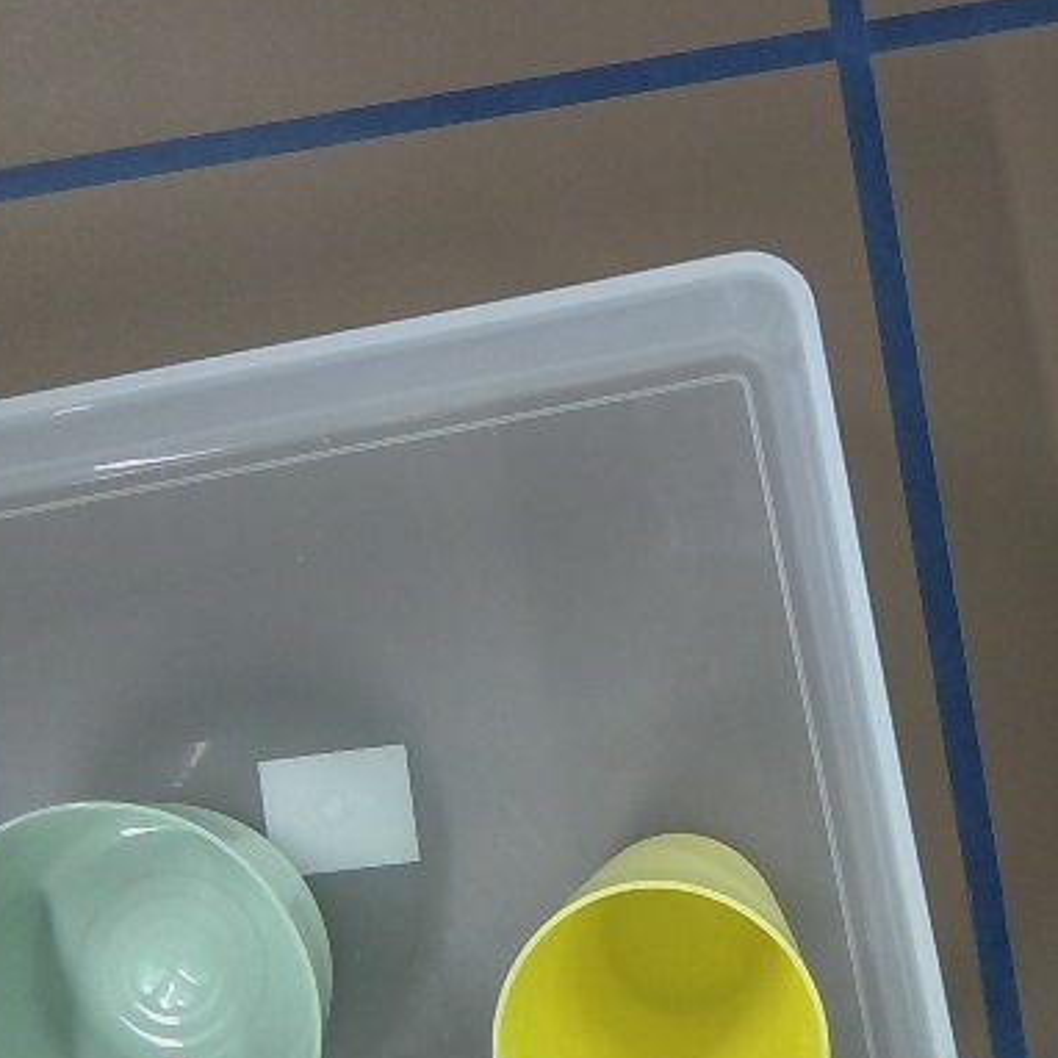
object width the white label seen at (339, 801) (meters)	0.047
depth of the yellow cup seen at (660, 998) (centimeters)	37.0
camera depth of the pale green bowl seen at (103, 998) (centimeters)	38.7
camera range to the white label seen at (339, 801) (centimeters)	38.8
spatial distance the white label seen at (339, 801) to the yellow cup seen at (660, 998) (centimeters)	11.2
